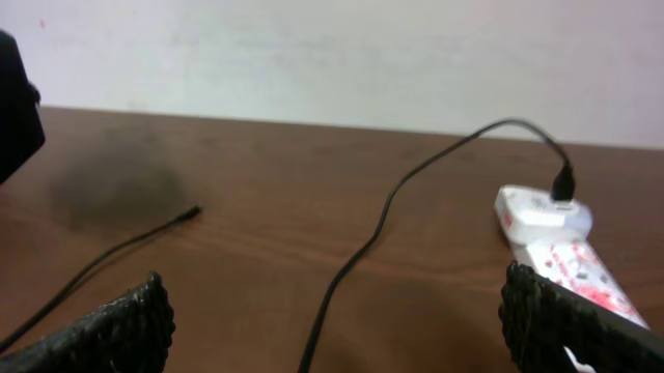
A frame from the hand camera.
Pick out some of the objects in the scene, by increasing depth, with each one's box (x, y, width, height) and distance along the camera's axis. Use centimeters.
- white power strip: [495, 185, 152, 143]; 30.2 cm
- black cable: [0, 206, 200, 148]; 30.4 cm
- black cable: [298, 118, 276, 255]; 30.6 cm
- black plastic object: [551, 164, 25, 37]; 30.7 cm

